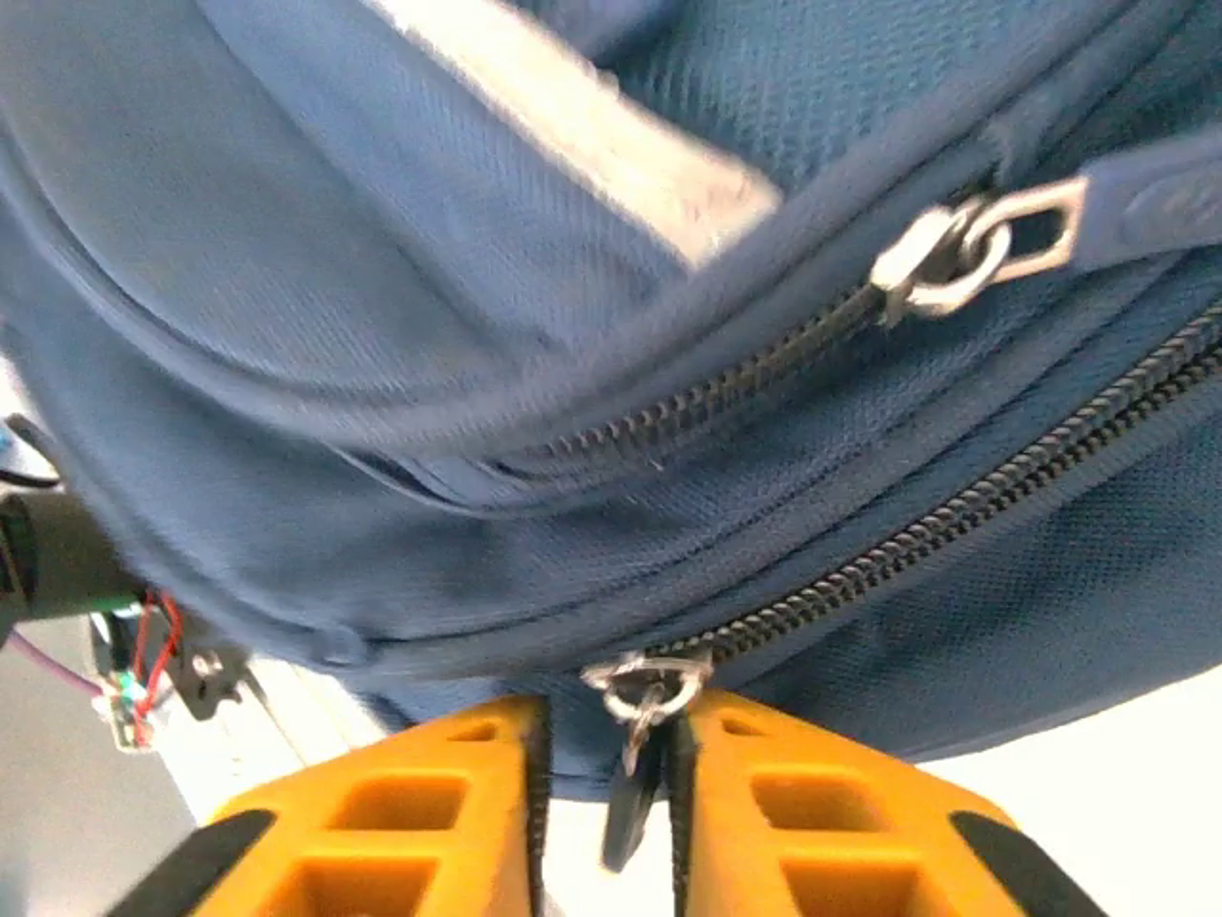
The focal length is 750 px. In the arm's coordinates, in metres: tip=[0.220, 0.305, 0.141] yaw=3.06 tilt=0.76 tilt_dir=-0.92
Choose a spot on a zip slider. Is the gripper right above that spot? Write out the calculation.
Zip slider: pixel (1142, 201)
Where the gripper would land: (628, 737)
Error right in the image ≈ 0.057 m
Error up in the image ≈ 0.057 m
Image right, in the arm's axes = (cos(yaw), sin(yaw)) = (cos(3.06), sin(3.06)) = (-0.997, 0.082)
Image up, in the arm's axes = (-sin(yaw), cos(yaw)) = (-0.082, -0.997)
Move = error right * image right + error up * image up = 0.057 * (-0.997, 0.082) + 0.057 * (-0.082, -0.997) = (-0.062, -0.052) m
Target = tip + move = (0.220, 0.305) + (-0.062, -0.052) = (0.158, 0.253) m
Distance to move = sqrt((-0.062)^2 + (-0.052)^2) = 0.081 m
Lined up (within 0.02 m)? 0.081 >= 0.02, so no
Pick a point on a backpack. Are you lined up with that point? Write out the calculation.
Backpack: pixel (478, 447)
Where the gripper would land: (628, 737)
Error right in the image ≈ -0.003 m
Error up in the image ≈ 0.035 m
Image right, in the arm's axes = (cos(yaw), sin(yaw)) = (cos(3.06), sin(3.06)) = (-0.997, 0.082)
Image up, in the arm's axes = (-sin(yaw), cos(yaw)) = (-0.082, -0.997)
Move = error right * image right + error up * image up = -0.003 * (-0.997, 0.082) + 0.035 * (-0.082, -0.997) = (0.000, -0.035) m
Target = tip + move = (0.220, 0.305) + (0.000, -0.035) = (0.220, 0.270) m
Distance to move = sqrt(0.000^2 + (-0.035)^2) = 0.035 m
Lined up (within 0.02 m)? 0.035 >= 0.02, so no
